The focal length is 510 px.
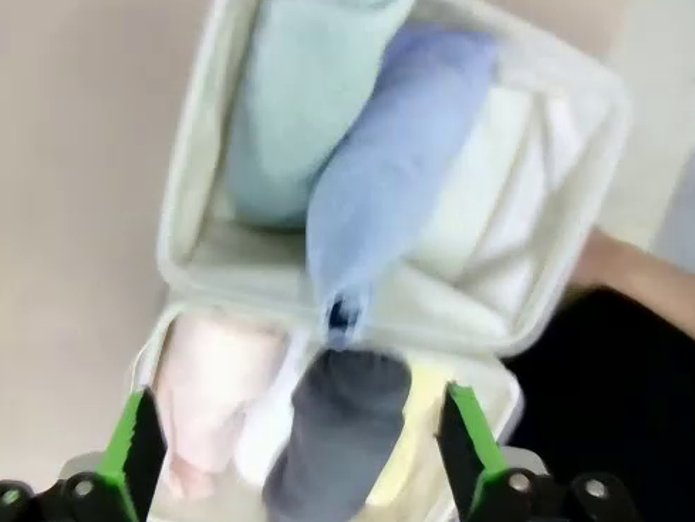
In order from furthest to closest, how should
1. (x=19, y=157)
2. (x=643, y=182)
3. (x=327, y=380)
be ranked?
(x=643, y=182)
(x=19, y=157)
(x=327, y=380)

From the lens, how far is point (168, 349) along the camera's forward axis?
1.209 feet

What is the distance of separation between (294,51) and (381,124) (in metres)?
0.08

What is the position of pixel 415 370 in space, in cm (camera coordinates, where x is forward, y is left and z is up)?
(40.0, -5.5, -8.7)

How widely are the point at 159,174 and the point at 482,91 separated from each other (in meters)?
0.26

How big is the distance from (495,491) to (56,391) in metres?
0.51

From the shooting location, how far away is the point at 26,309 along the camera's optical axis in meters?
0.43

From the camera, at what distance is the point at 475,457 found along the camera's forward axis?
10.7 centimetres

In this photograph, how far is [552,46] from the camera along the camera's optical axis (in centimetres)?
28.7

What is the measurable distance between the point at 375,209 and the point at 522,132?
0.21 meters

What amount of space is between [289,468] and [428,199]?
0.24 m

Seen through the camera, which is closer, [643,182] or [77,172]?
[77,172]

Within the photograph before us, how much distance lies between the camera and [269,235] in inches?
16.36

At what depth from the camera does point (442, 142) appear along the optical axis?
31.6cm

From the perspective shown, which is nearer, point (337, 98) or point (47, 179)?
point (337, 98)

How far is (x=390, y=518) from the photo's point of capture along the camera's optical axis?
472mm

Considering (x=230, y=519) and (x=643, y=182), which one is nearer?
(x=230, y=519)

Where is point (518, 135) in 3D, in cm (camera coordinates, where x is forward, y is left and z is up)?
(42.3, -15.0, 10.7)

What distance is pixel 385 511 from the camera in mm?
482

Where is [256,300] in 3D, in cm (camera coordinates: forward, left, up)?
(32.2, 5.7, -2.5)

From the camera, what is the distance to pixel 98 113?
0.38m

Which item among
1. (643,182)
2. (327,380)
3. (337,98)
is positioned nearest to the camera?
(337,98)

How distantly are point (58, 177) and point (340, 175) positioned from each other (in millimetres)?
260
